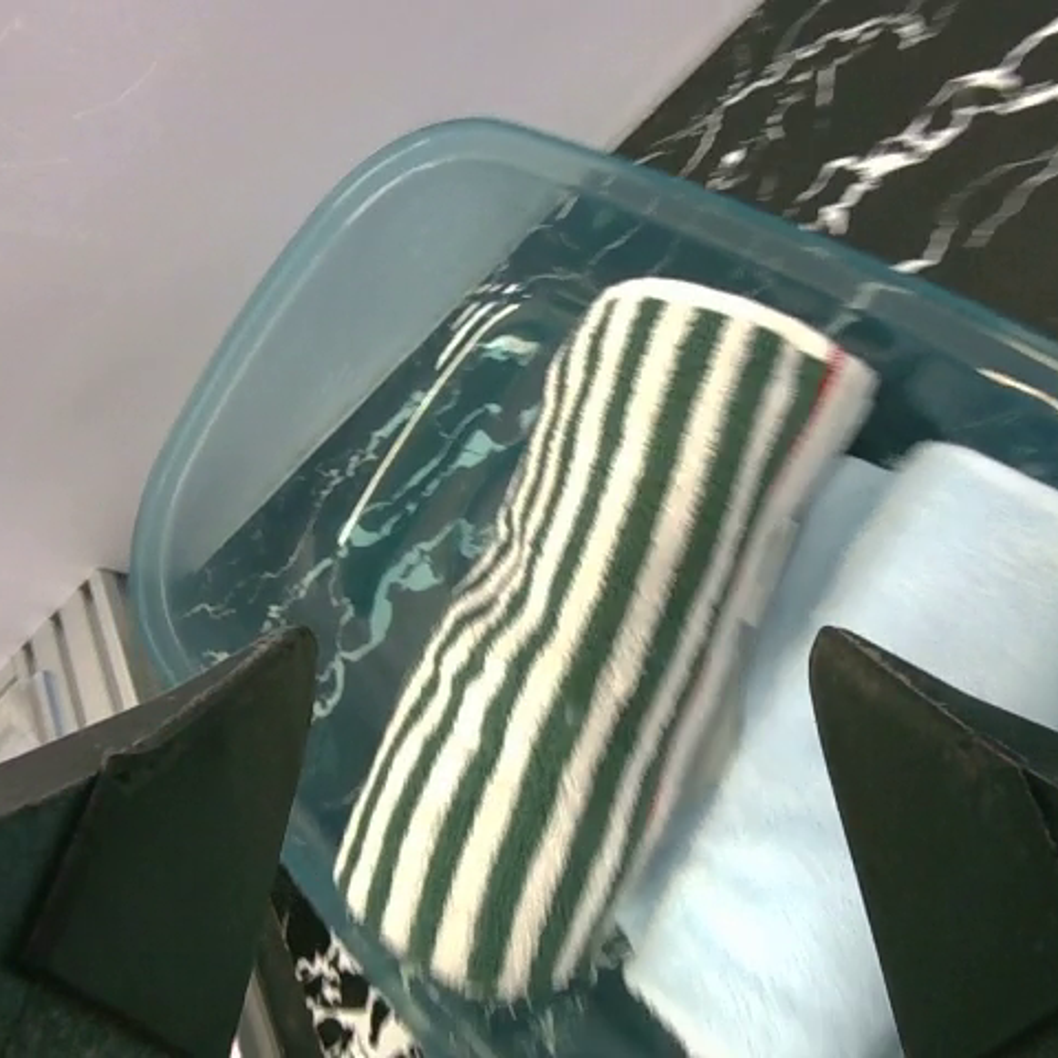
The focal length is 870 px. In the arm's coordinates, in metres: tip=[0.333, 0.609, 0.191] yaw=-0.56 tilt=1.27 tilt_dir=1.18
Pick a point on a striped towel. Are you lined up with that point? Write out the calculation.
Striped towel: at (565, 695)
Where the gripper would land if lowered vertically: (754, 730)
Gap right in the picture ~ -0.034 m
Gap up in the picture ~ 0.006 m
Picture right, in the arm's axes = (cos(yaw), sin(yaw)) = (cos(-0.56), sin(-0.56)) = (0.847, -0.531)
Picture up, in the arm's axes = (-sin(yaw), cos(yaw)) = (0.531, 0.847)
Move = gap right * picture right + gap up * picture up = -0.034 * (0.847, -0.531) + 0.006 * (0.531, 0.847) = (-0.026, 0.023) m
Target = tip + move = (0.333, 0.609) + (-0.026, 0.023) = (0.307, 0.632) m
Distance to move = sqrt((-0.026)**2 + 0.023**2) = 0.035 m
Lined up (within 0.02 m)? 0.035 >= 0.02, so no
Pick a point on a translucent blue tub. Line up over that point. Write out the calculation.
Translucent blue tub: at (333, 468)
Where the gripper would land if lowered vertically: (754, 730)
Gap right in the picture ~ -0.217 m
Gap up in the picture ~ 0.151 m
Picture right, in the arm's axes = (cos(yaw), sin(yaw)) = (cos(-0.56), sin(-0.56)) = (0.847, -0.531)
Picture up, in the arm's axes = (-sin(yaw), cos(yaw)) = (0.531, 0.847)
Move = gap right * picture right + gap up * picture up = -0.217 * (0.847, -0.531) + 0.151 * (0.531, 0.847) = (-0.104, 0.243) m
Target = tip + move = (0.333, 0.609) + (-0.104, 0.243) = (0.229, 0.852) m
Distance to move = sqrt((-0.104)**2 + 0.243**2) = 0.264 m
Lined up already (within 0.02 m)? 0.264 >= 0.02, so no
